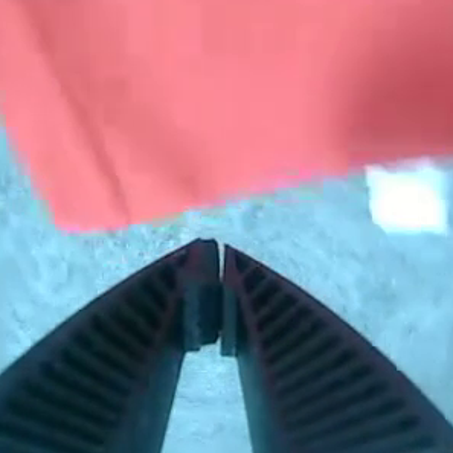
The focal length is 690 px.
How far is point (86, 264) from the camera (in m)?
0.20
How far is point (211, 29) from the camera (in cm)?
16.7
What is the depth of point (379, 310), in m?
0.21
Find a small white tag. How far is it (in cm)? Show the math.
Pixel: (406, 199)
Endpoints: (368, 197), (447, 197)
Size in pixels = 447 - 368 = 79 px
Real size ≈ 2.2 cm
Depth = focal length · real size / size in pixels = 690 · 2.2 / 79 = 19.2 cm
